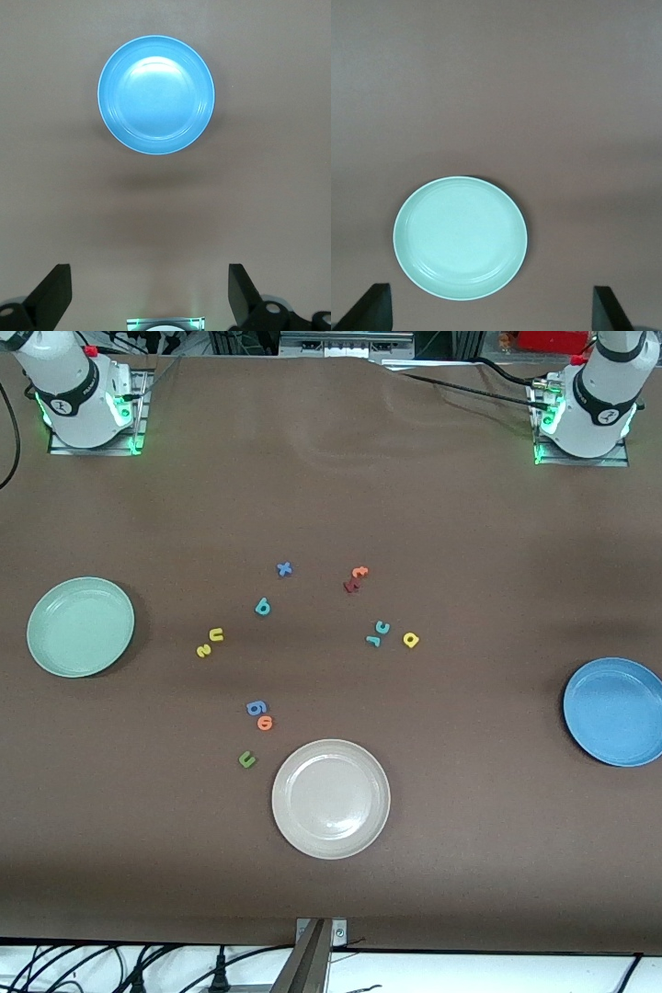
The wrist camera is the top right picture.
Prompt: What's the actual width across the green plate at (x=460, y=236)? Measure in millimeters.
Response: I'd estimate 201 millimeters.

